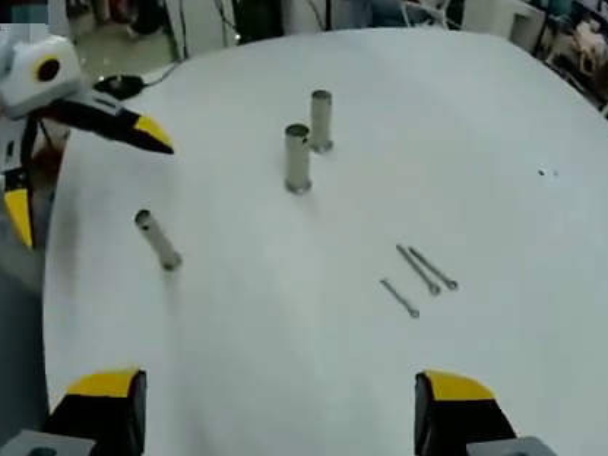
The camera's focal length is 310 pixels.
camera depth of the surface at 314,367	195 mm.
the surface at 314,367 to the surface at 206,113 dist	328 mm.
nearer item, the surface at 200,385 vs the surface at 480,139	The surface at 200,385.
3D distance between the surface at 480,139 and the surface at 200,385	410 mm.
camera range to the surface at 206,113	369 mm.
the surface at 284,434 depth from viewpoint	167 mm.
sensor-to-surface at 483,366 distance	191 mm.
